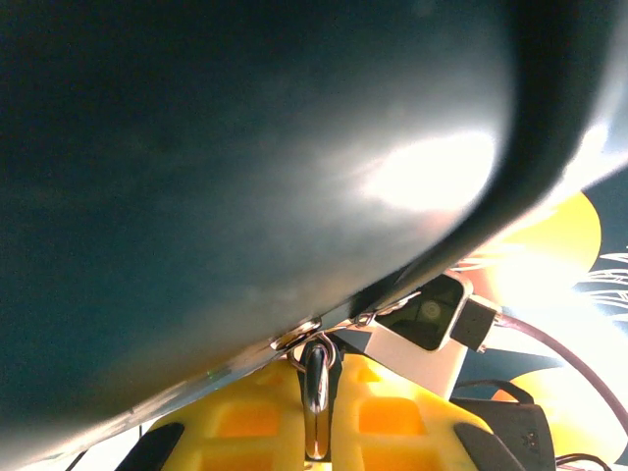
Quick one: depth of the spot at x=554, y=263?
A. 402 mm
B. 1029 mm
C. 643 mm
C.
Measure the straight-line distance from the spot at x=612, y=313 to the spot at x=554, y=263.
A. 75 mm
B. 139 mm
B.
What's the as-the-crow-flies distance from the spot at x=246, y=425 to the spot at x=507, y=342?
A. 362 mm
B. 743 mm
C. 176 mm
B.
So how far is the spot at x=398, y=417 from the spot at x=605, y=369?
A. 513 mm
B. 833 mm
B.
